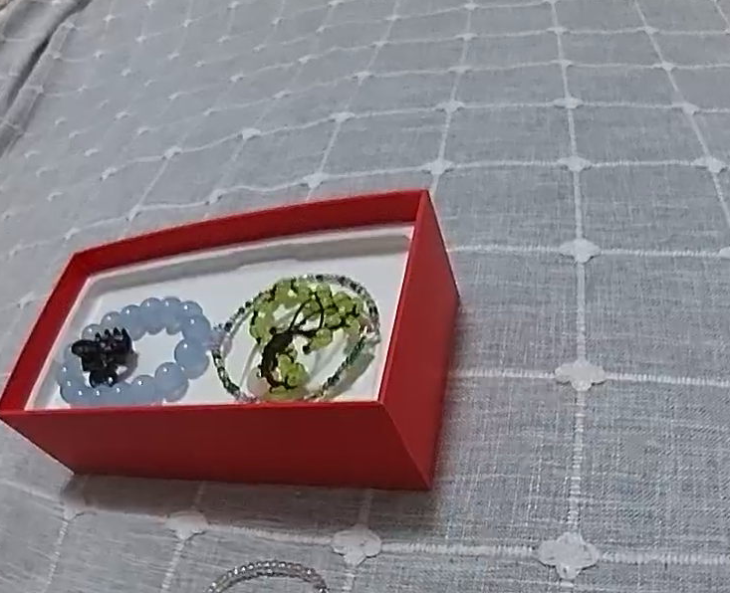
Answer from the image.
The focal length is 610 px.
Prompt: For my depth test, please say which of pixel [456, 278] and pixel [636, 107] is the farther object.
(a) pixel [636, 107]
(b) pixel [456, 278]
Response: a

Prompt: For my depth test, please say which of pixel [185, 118] and pixel [445, 96] is the farther object.
(a) pixel [445, 96]
(b) pixel [185, 118]
Response: b

Prompt: For my depth test, please say which of pixel [69, 538] and pixel [388, 353] is the farther object.
(a) pixel [69, 538]
(b) pixel [388, 353]
Response: a

Prompt: Give me the range from the camera to pixel [249, 583].
(a) 20 cm
(b) 67 cm
(c) 36 cm
(d) 124 cm
Response: a

Prompt: How far off is pixel [456, 278] from pixel [249, 583]?
(a) 27 cm
(b) 15 cm
(c) 46 cm
Response: b

Prompt: What is the direct line distance between pixel [185, 118] and pixel [388, 353]?
(a) 15 cm
(b) 25 cm
(c) 42 cm
Response: c

Prompt: Please compute the straight-line distance between pixel [445, 96] and pixel [636, 107].
(a) 13 cm
(b) 6 cm
Response: a

